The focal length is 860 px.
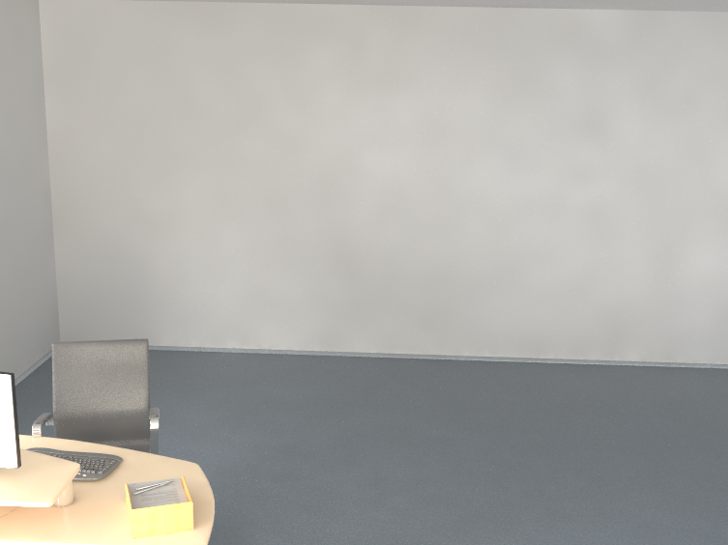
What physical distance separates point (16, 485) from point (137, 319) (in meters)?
4.56

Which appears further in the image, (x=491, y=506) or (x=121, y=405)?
(x=491, y=506)

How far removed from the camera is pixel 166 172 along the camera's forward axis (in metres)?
7.36

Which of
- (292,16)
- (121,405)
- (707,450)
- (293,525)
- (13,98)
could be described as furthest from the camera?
(292,16)

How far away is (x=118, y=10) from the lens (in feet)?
23.2

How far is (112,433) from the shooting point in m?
4.42

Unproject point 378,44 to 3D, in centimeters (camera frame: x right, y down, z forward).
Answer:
(12, -187, 711)

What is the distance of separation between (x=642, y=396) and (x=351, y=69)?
3.55m

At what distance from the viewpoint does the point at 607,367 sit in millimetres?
7542

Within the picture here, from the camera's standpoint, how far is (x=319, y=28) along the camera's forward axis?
23.2ft

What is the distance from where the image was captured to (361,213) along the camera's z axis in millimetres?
7404

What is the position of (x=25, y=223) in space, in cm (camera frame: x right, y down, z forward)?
(-274, -39, 690)

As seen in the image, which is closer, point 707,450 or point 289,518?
point 289,518

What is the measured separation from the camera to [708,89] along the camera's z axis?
7.13 meters

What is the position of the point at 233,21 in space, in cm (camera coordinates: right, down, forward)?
(-107, -206, 709)

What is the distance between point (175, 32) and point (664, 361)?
16.7 feet

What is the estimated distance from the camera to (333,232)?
24.4 ft

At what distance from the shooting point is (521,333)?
7.61m

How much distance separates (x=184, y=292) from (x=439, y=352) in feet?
7.66

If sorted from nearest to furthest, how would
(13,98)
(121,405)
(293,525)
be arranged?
(121,405), (293,525), (13,98)

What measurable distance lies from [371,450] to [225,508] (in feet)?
3.93

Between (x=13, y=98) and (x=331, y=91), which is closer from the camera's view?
(x=13, y=98)

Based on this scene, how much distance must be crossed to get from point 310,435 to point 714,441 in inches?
111
